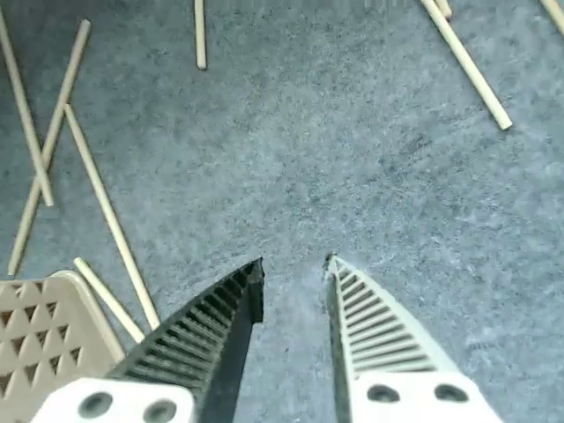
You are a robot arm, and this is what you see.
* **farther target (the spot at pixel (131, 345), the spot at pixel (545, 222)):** spot at pixel (131, 345)
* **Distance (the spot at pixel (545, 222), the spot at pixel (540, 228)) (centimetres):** 0.4
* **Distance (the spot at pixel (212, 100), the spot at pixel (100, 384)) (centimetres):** 20.2
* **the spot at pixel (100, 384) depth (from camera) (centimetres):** 7.5
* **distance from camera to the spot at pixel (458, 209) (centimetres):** 22.6
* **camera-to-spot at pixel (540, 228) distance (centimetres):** 21.8
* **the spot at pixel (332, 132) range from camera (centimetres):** 24.1
